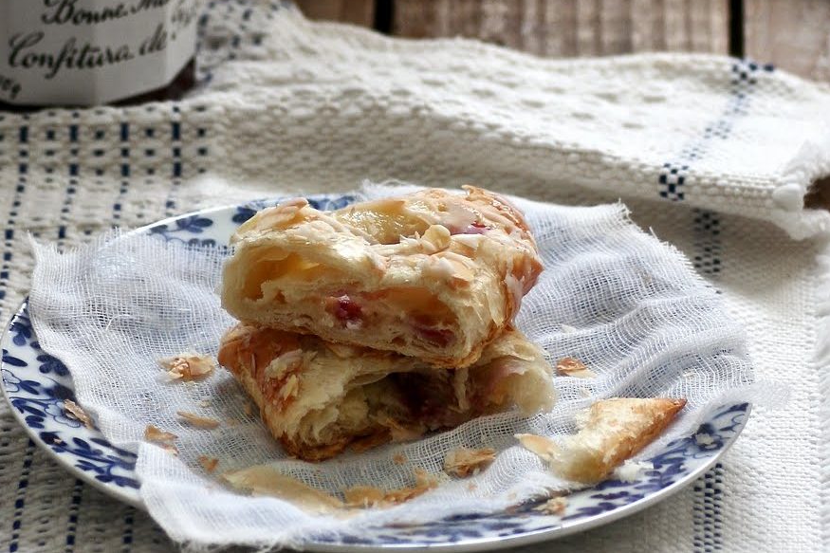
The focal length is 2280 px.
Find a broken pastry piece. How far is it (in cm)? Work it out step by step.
Pixel: (376, 388)
Edge pixels: (221, 364), (552, 391)
Size in the image = sqrt((552 - 221)**2 + (391 - 364)**2) = 332 px
Physical size ~ 8.1 cm
Distance from the camera = focal length * physical size / size in the image = 2280 * 8.1 / 332 = 55.6 cm
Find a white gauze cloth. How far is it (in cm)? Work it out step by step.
Pixel: (562, 312)
Edge pixels: (76, 394), (744, 348)
Size in the image = sqrt((744 - 76)**2 + (394 - 348)**2) = 670 px
Physical size ~ 16.9 cm
Distance from the camera = focal length * physical size / size in the image = 2280 * 16.9 / 670 = 57.5 cm
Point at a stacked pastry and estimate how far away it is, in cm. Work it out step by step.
Pixel: (382, 318)
Edge pixels: (225, 336), (528, 290)
Size in the image = sqrt((528 - 225)**2 + (336 - 290)**2) = 306 px
Physical size ~ 7.4 cm
Distance from the camera = focal length * physical size / size in the image = 2280 * 7.4 / 306 = 55.1 cm
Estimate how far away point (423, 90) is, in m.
0.714
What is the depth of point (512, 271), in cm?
56.1
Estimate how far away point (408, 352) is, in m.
0.546
